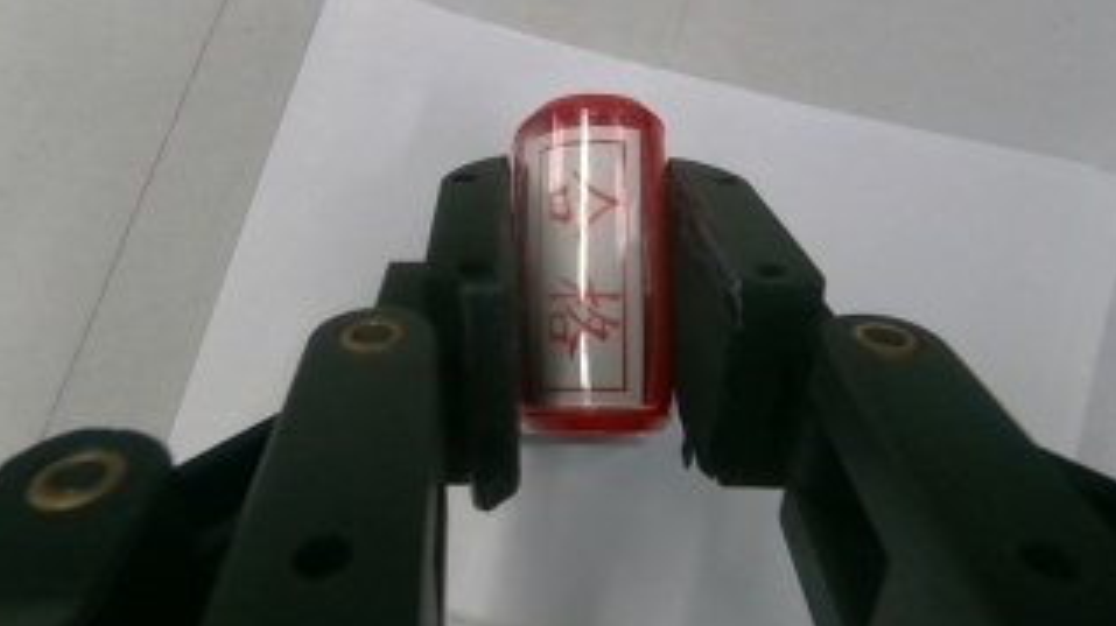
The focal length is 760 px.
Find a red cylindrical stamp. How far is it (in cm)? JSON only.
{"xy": [592, 274], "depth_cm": 10.3}
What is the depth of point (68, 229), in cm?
14.7
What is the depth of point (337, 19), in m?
0.154
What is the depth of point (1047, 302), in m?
0.139
